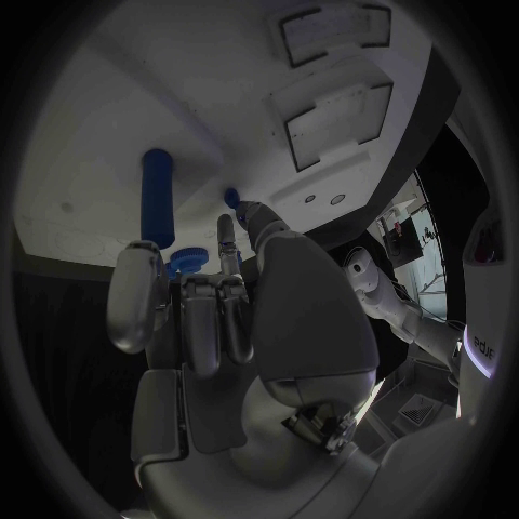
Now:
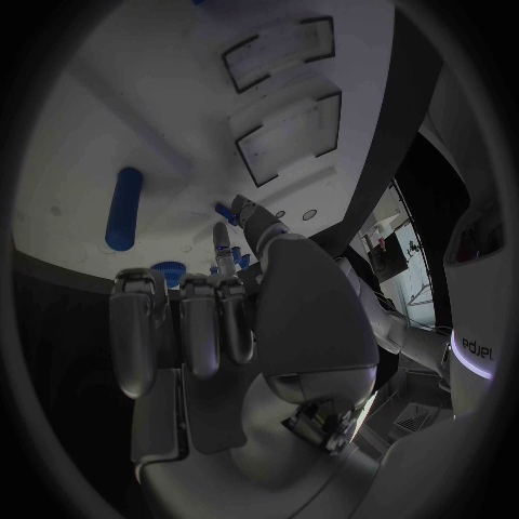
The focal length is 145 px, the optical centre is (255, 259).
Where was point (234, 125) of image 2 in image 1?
[280, 104]
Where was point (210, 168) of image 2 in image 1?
[245, 149]
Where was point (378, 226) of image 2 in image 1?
[395, 209]
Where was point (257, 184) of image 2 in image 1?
[298, 168]
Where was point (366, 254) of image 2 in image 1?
[381, 238]
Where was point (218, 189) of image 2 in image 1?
[251, 173]
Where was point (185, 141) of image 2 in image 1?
[220, 118]
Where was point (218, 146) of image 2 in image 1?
[257, 126]
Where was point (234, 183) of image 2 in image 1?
[269, 167]
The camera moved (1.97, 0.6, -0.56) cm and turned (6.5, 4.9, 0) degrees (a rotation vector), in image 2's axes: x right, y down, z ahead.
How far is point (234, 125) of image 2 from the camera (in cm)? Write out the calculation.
Same point in image 1: (280, 104)
Lens distortion: too large to triangulate
Depth ≈ 7.0 cm
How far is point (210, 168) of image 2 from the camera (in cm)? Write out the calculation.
Same point in image 1: (245, 149)
Lens distortion: too large to triangulate
Depth ≈ 9.9 cm
